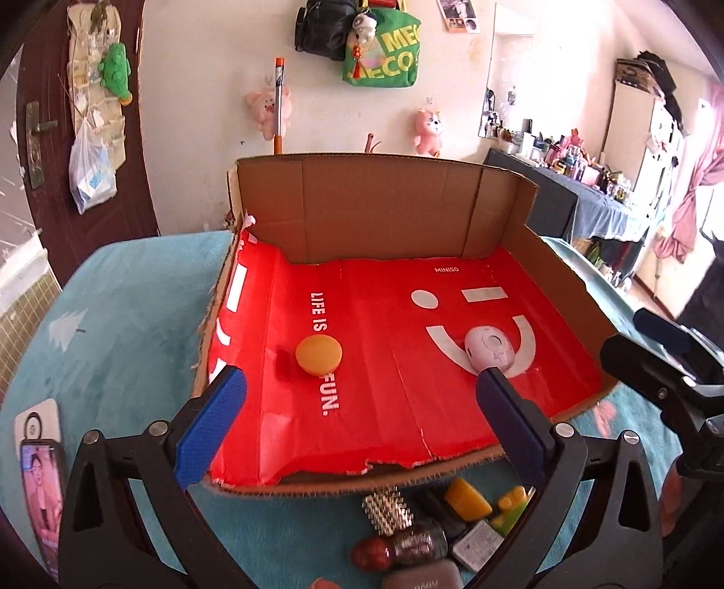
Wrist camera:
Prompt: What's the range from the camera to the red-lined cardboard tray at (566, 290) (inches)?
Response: Around 10.1 inches.

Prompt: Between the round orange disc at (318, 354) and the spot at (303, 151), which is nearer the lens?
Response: The round orange disc at (318, 354).

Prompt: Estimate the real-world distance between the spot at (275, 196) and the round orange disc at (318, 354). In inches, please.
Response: Around 6.9 inches.

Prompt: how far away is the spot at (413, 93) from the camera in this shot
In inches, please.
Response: Around 42.6 inches.

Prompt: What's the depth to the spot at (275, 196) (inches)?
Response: Around 11.1 inches.

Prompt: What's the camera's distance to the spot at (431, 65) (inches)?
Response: Around 38.9 inches.

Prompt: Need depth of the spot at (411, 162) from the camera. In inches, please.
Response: Around 11.1 inches.

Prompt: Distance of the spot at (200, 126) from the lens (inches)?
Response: Around 37.9 inches.

